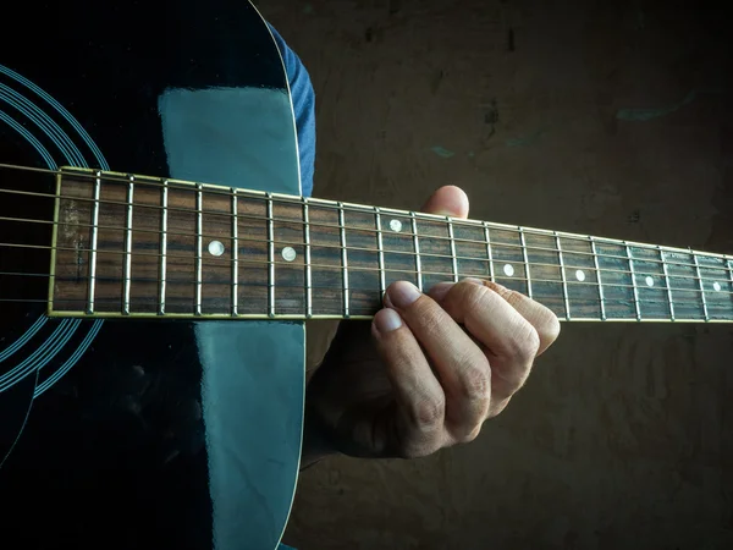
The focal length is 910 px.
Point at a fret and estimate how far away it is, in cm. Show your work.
Position in the image: (94, 243)
Edges: (89, 312), (98, 170)
Size in pixels = √((98 − 89)² + (312 − 170)²) = 142 px
Real size ≈ 5.5 cm
Distance from the camera = focal length × real size / size in pixels = 910 × 5.5 / 142 = 35.2 cm
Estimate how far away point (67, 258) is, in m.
0.349
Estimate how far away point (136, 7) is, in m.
0.385
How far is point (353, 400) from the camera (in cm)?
49.7
